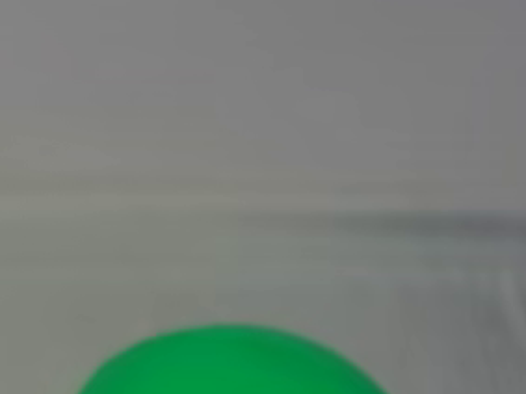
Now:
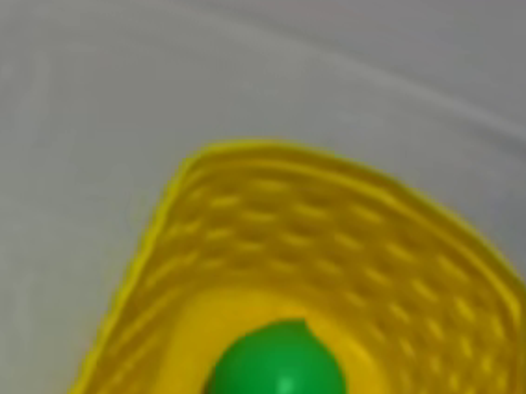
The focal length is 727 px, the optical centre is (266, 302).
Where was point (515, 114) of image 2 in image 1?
[388, 182]
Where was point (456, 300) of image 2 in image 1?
out of view
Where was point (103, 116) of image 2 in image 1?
out of view
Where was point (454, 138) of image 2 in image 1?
[318, 243]
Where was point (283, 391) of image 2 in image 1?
out of view
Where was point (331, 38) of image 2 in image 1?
[142, 172]
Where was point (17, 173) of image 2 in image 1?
out of view
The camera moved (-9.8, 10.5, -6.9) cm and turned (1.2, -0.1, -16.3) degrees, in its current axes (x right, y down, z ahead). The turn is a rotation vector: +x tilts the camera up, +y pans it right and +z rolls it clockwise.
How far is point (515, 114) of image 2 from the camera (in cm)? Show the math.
Same point in image 1: (388, 182)
Lens distortion: too large to triangulate
Depth ≈ 53.2 cm
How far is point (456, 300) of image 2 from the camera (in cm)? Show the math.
Same point in image 1: out of view, so can't triangulate
Depth ≈ 35.0 cm
